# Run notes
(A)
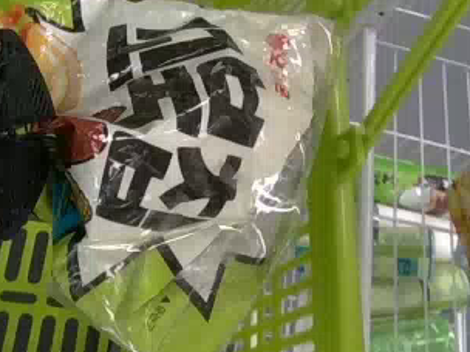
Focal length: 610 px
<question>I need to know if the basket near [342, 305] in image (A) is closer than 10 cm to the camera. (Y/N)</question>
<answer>N</answer>
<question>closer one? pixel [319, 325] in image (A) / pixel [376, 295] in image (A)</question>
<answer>pixel [319, 325] in image (A)</answer>
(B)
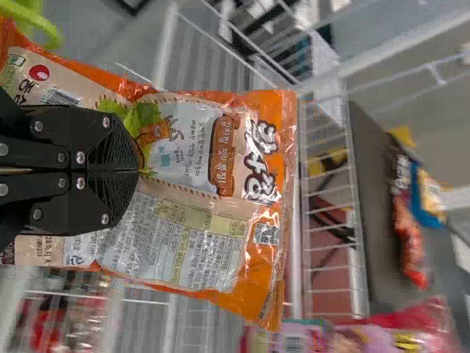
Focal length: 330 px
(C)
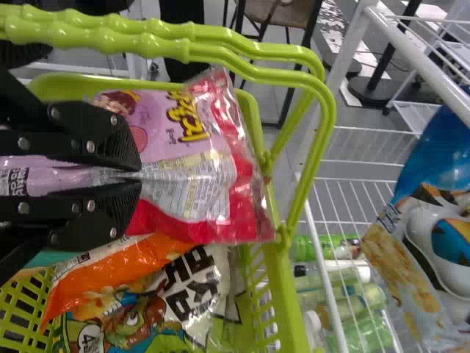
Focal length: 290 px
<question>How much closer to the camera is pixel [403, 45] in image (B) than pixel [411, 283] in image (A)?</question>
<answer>22.9 cm</answer>
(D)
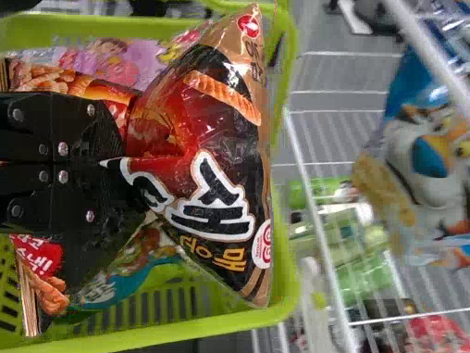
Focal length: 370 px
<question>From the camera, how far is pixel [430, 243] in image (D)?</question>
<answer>40.5 cm</answer>
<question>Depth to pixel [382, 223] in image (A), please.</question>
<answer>69.2 cm</answer>
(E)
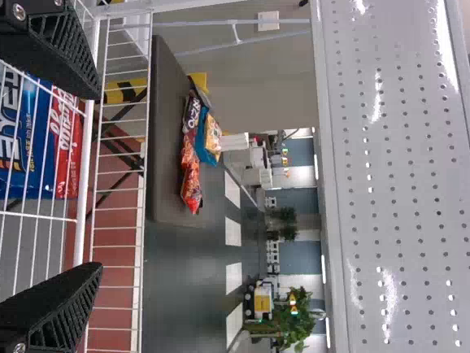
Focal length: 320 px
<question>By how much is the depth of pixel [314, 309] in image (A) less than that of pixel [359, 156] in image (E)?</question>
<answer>14.5 cm</answer>
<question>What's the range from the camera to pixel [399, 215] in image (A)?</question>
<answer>70.2 cm</answer>
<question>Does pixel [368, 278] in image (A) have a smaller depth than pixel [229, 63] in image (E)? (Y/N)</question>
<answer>Y</answer>
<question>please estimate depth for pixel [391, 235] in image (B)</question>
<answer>121.5 cm</answer>
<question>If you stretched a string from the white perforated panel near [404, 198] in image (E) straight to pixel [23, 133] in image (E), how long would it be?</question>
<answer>48.7 cm</answer>
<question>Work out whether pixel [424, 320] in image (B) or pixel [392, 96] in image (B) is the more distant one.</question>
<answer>pixel [392, 96] in image (B)</answer>
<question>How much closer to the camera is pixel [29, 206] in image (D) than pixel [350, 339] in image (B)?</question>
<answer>18.7 cm</answer>
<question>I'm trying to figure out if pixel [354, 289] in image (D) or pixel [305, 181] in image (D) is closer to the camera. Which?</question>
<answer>pixel [305, 181] in image (D)</answer>
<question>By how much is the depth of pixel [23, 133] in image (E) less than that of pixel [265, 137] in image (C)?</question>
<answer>121.7 cm</answer>
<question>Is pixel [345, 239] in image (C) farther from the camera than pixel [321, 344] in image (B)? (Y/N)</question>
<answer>Y</answer>
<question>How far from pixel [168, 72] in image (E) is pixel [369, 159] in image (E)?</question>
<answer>116.3 cm</answer>
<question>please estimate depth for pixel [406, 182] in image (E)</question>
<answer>39.1 cm</answer>
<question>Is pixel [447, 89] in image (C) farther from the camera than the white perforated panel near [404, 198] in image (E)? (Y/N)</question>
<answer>N</answer>
